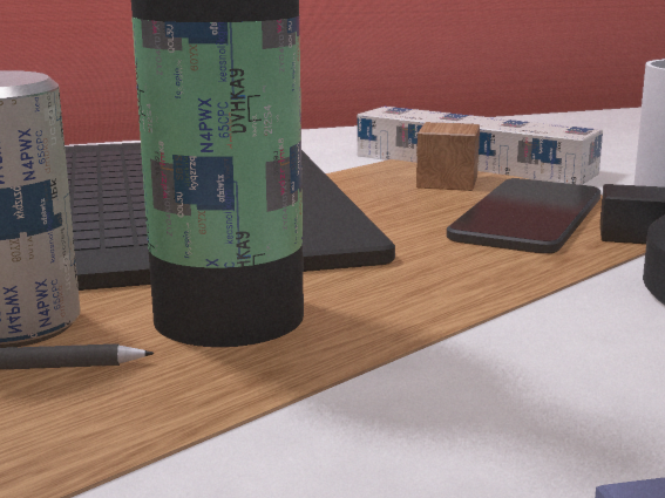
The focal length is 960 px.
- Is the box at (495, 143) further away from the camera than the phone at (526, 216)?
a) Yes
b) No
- a
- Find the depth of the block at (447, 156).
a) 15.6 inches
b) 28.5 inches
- b
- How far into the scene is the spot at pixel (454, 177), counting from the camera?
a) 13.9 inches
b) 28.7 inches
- b
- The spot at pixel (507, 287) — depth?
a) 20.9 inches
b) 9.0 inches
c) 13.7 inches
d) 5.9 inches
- a
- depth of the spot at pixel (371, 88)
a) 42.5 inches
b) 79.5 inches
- a
